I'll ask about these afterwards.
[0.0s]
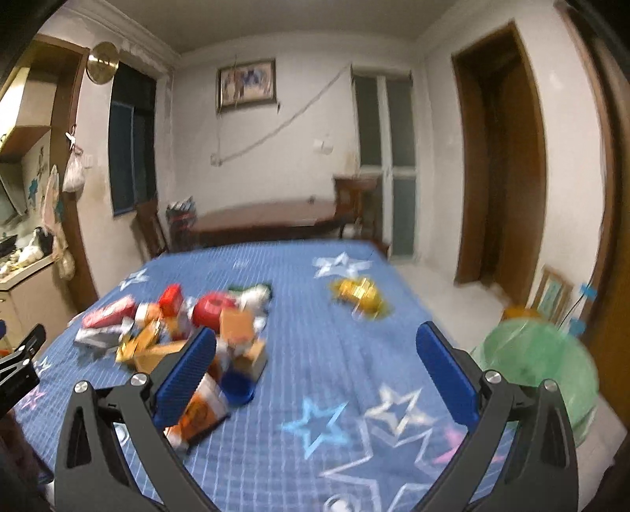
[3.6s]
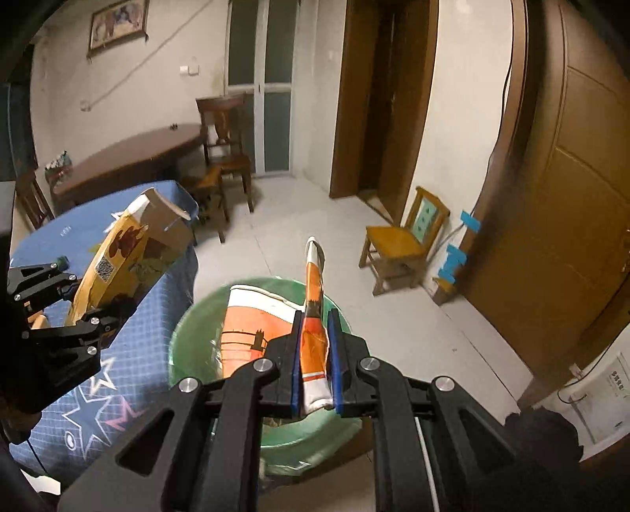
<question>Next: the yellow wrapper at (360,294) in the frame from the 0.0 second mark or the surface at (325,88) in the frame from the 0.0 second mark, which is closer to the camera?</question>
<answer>yellow wrapper at (360,294) in the frame from the 0.0 second mark</answer>
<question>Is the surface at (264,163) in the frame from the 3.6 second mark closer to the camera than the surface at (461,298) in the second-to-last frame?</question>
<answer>No.</answer>
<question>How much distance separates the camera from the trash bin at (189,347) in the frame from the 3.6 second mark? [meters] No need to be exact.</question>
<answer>0.3</answer>
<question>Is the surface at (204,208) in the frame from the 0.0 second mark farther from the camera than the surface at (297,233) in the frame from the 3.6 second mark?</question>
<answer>Yes.</answer>
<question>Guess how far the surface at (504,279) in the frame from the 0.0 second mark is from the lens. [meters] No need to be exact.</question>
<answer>1.7</answer>
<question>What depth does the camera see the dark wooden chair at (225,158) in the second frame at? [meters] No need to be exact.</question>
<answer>1.8</answer>
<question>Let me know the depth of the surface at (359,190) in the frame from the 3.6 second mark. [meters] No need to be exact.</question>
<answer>2.2</answer>
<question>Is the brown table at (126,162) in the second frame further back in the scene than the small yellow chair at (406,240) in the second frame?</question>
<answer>No.</answer>
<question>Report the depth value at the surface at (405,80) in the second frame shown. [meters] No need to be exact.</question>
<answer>1.3</answer>
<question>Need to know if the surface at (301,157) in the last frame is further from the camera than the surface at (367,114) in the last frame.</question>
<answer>Yes.</answer>
